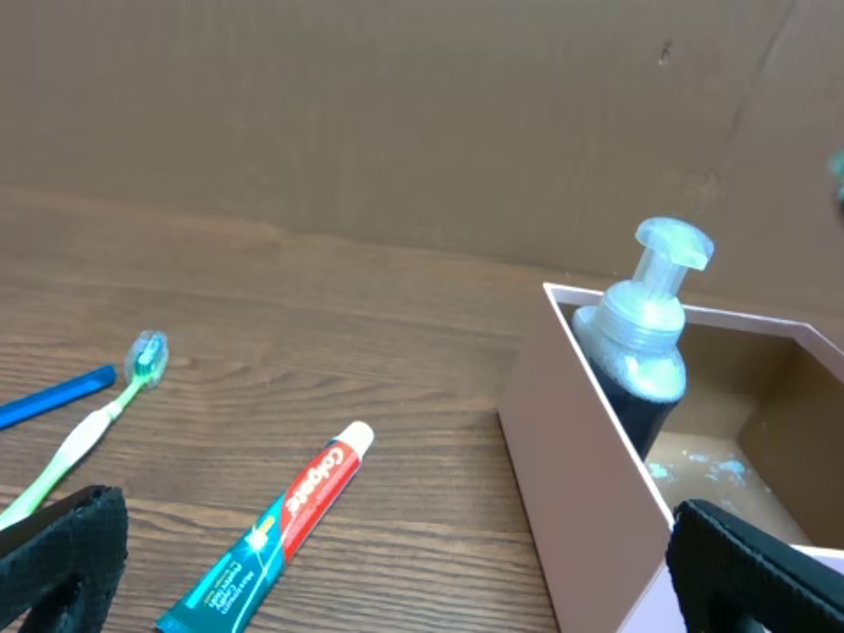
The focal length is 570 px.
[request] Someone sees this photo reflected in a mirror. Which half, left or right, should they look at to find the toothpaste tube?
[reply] right
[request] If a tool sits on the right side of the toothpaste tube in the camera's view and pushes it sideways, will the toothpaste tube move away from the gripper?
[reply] yes
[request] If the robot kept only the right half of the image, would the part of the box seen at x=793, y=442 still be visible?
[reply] yes
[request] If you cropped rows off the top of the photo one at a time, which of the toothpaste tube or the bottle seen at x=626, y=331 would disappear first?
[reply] the bottle
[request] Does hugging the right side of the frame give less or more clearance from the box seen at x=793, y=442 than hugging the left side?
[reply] less
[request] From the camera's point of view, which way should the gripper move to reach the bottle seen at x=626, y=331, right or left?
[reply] right
